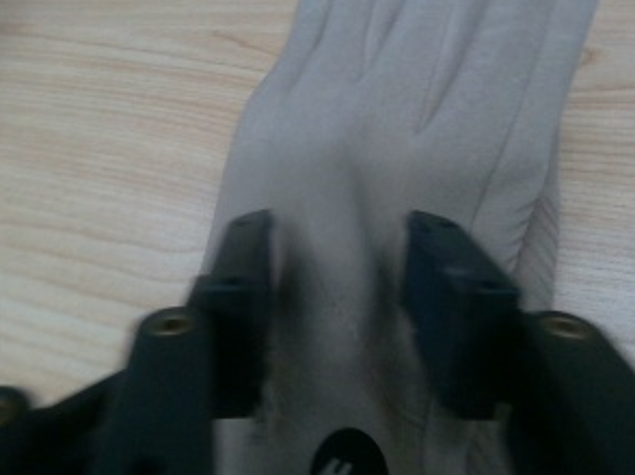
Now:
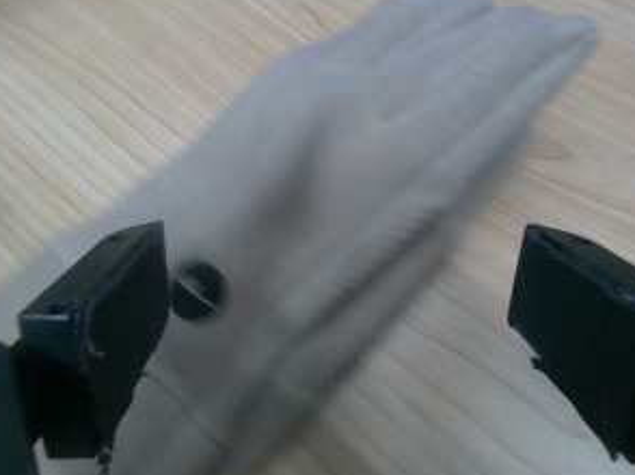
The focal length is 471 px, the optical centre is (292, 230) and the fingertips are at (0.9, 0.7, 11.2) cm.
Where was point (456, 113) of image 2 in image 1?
[500, 81]
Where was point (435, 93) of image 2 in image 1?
[459, 71]
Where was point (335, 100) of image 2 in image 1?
[347, 137]
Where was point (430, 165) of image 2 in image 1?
[501, 157]
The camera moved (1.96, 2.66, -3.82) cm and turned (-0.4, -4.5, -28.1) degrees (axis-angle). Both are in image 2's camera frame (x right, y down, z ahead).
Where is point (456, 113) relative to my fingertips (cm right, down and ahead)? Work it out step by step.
Same point in image 1: (500, 81)
Lens distortion: small
Corrected for the turn = (500, 81) rotated by (0.4, 4.5, 28.1) degrees = (594, 201)
Disparity in x = 594 - 456 = 138 px
Pixels from centre = 594 - 292 = 302 px
Depth = (focal length * move right - pixels from centre * move ahead) / disparity = (471 * 1.96 - 302 * (-3.82)) / 138 = (923.16 - (-1153.64)) / 138 = 2076.8 / 138 = 15.0 cm
Right of the camera = (x - centre x) * depth / focal length = (456 - 292) * 15.0 / 471 = 5.2 cm
Down from the camera = (y - centre y) * depth / focal length = (113 - 230) * 15.0 / 471 = -3.7 cm
Offset = (right, down, depth) - fingertips = (5.2, -3.7, 15.0) - (0.9, 0.7, 11.2) = (4.3, -4.4, 3.8) cm
If I closed now, would that point be between the fingertips? no
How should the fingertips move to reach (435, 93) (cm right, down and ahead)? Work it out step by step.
Same point in image 1: (459, 71)
Lens distortion: small
Corrected for the turn = (459, 71) rotated by (0.4, 4.5, 28.1) degrees = (560, 172)
Disparity in x = 560 - 435 = 125 px
Pixels from centre = 560 - 292 = 268 px
Depth = (focal length * move right - pixels from centre * move ahead) / disparity = (471 * 1.96 - 268 * (-3.82)) / 125 = (923.16 - (-1023.76)) / 125 = 1946.92 / 125 = 15.6 cm
Right of the camera = (x - centre x) * depth / focal length = (435 - 292) * 15.6 / 471 = 4.7 cm
Down from the camera = (y - centre y) * depth / focal length = (93 - 230) * 15.6 / 471 = -4.5 cm
Offset = (right, down, depth) - fingertips = (4.7, -4.5, 15.6) - (0.9, 0.7, 11.2) = (3.8, -5.2, 4.4) cm
If I closed now, would that point be between the fingertips? no
